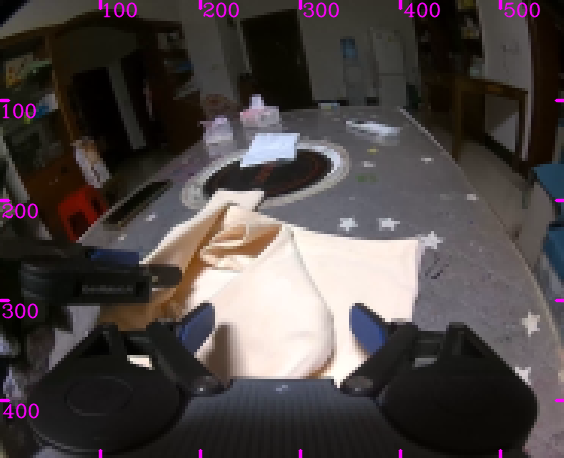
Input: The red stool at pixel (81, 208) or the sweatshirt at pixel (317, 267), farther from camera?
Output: The red stool
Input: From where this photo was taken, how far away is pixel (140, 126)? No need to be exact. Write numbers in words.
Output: Three thousand nine hundred three millimetres
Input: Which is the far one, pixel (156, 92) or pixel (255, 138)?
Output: Pixel (156, 92)
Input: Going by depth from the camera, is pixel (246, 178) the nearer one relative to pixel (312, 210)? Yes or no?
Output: No
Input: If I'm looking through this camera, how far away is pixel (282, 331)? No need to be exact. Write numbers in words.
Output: One hundred sixty-seven millimetres
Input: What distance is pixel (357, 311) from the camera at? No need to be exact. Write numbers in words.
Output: One hundred twenty-three millimetres
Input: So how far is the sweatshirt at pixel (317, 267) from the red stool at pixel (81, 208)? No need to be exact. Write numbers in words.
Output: One thousand nine hundred eighty-nine millimetres
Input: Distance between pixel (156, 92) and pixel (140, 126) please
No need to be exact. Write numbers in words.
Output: One thousand one hundred sixty-one millimetres
